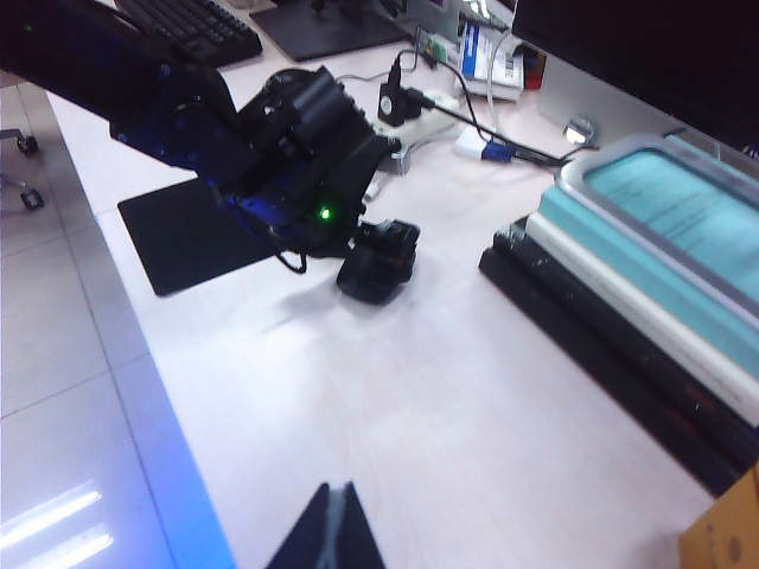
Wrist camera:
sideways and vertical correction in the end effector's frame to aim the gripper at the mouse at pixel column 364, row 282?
1.9 centimetres to the left / 18.2 centimetres down

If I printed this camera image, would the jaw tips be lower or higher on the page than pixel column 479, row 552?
higher

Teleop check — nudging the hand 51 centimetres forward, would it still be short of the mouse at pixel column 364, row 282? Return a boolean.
false

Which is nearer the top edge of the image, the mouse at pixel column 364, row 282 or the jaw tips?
the mouse at pixel column 364, row 282

